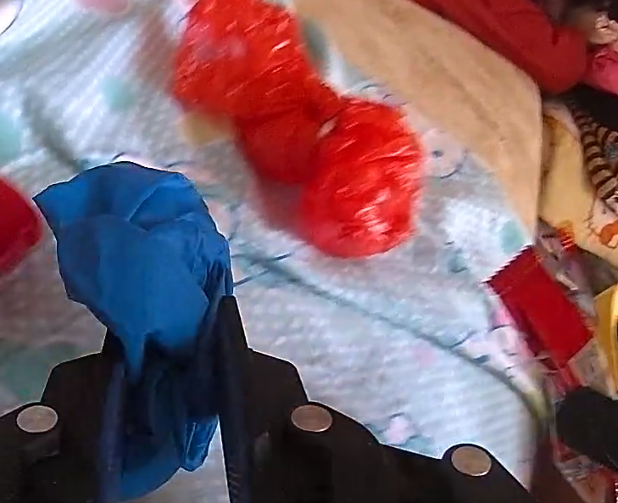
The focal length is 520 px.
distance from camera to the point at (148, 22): 25.7 cm
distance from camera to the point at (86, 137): 19.9 cm
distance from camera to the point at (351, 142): 22.6 cm
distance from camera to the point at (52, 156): 18.9 cm
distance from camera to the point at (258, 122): 23.8 cm
